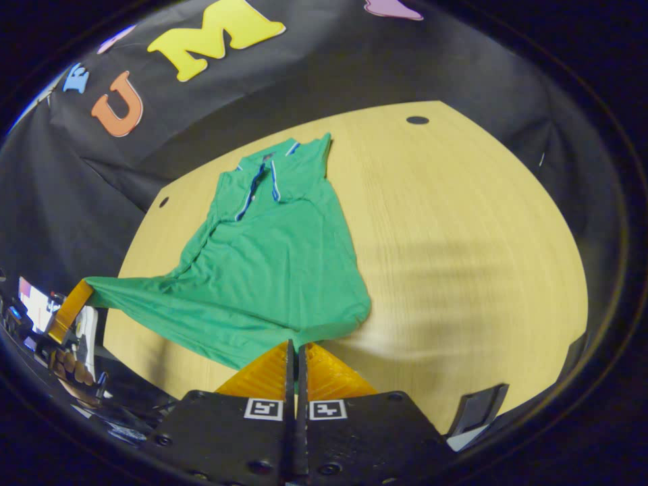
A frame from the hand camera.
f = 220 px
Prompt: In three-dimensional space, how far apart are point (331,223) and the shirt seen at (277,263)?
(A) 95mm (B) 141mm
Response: (A)

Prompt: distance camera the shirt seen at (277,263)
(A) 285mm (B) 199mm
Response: (A)

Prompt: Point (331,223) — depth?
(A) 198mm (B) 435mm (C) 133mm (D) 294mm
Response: (D)

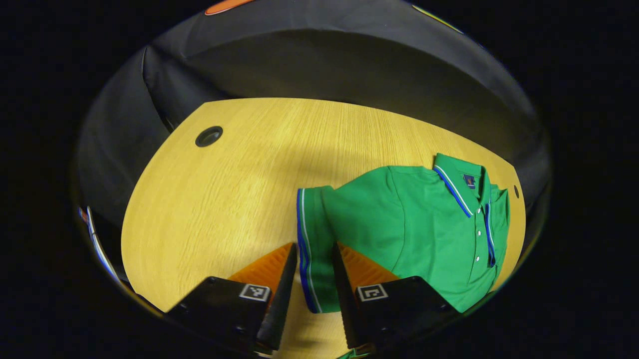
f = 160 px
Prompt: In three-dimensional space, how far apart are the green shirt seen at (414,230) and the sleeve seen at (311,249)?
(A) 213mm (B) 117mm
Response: (B)

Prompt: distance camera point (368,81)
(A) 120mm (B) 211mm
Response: (B)

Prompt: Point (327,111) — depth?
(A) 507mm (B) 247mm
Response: (B)

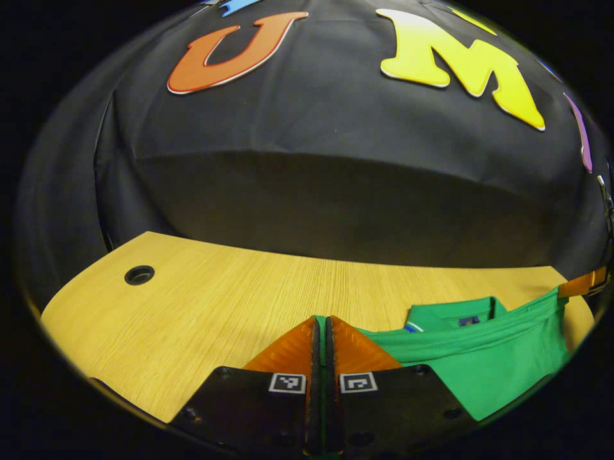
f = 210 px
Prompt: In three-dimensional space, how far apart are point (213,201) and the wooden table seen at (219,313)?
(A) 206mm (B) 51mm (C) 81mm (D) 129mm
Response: (A)

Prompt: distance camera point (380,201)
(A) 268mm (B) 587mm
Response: (A)

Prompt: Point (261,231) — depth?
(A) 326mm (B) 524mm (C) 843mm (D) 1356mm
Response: (A)

